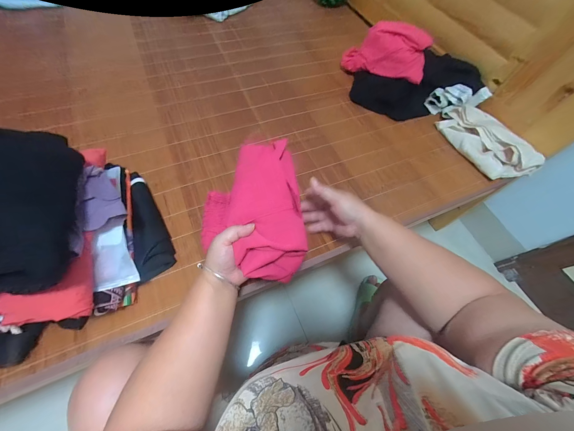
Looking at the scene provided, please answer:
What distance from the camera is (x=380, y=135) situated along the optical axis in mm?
669

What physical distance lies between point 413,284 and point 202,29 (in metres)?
1.017

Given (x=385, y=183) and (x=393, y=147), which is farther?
(x=393, y=147)

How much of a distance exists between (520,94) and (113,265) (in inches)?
38.33

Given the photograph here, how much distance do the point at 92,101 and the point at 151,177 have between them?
0.325 m

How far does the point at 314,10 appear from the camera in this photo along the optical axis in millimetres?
1048

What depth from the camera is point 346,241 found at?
1.518 feet

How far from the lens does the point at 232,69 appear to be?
2.434ft

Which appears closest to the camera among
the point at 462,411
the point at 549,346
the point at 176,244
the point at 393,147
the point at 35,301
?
the point at 462,411

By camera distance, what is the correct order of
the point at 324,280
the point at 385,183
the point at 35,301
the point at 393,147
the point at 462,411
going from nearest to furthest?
the point at 462,411 → the point at 35,301 → the point at 385,183 → the point at 393,147 → the point at 324,280

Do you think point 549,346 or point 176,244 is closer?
point 549,346

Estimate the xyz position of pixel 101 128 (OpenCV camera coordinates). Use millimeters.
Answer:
(-457, -215, 599)

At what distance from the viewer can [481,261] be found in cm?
106.0

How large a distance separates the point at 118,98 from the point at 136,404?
71.3cm

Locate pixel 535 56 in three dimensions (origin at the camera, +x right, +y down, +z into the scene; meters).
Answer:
(0.572, -0.366, 0.559)

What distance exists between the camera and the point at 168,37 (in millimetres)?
808

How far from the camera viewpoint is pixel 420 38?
0.686m

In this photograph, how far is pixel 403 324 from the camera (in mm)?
416

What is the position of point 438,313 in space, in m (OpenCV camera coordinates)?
(0.210, 0.136, 0.336)

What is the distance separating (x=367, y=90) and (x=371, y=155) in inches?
11.74

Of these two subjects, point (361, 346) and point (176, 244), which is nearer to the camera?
point (361, 346)

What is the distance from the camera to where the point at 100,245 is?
37.3cm

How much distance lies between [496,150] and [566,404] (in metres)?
0.634
